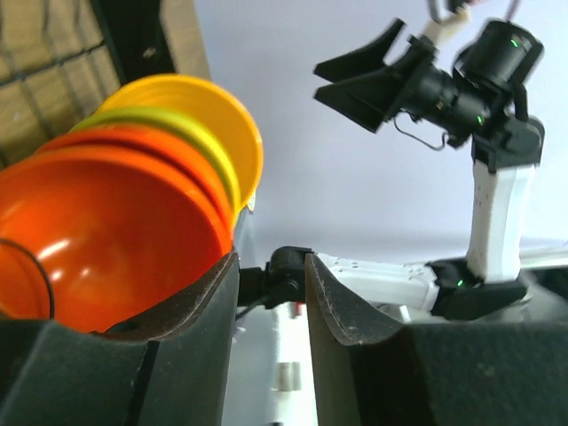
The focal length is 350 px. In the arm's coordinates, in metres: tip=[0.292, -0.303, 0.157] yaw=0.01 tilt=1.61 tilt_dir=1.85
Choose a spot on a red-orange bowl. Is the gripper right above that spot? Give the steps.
Red-orange bowl: pixel (98, 240)
Spot straight below the gripper: left of the image
Gap right in the image ≈ -0.002 m
Gap up in the image ≈ 0.031 m
Image right, in the arm's axes = (cos(yaw), sin(yaw)) = (cos(0.01), sin(0.01)) = (1.000, 0.010)
Image up, in the arm's axes = (-sin(yaw), cos(yaw)) = (-0.010, 1.000)
Move = gap right × image right + gap up × image up = -0.002 × (1.000, 0.010) + 0.031 × (-0.010, 1.000) = (-0.002, 0.031) m
Goal = tip + move = (0.292, -0.303) + (-0.002, 0.031) = (0.290, -0.272) m
Distance to move = √((-0.002)² + 0.031²) = 0.031 m
Lined up (within 0.02 m)? 0.031 ≥ 0.02, so no
